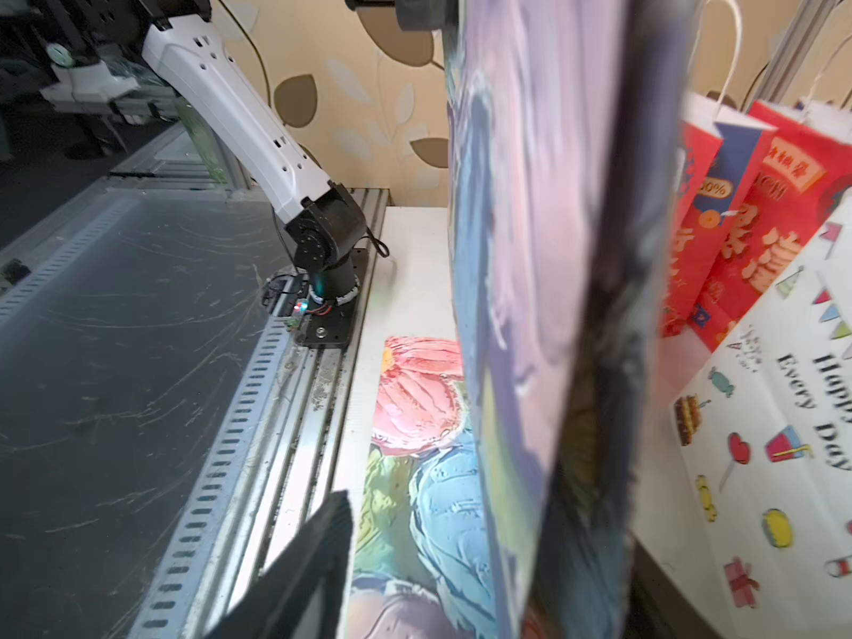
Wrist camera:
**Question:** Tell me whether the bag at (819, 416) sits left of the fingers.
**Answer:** No.

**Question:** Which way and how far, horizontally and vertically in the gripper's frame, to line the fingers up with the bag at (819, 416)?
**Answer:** Right 23.4 centimetres, down 7.6 centimetres.

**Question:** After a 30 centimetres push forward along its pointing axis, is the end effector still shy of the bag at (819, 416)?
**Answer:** No.

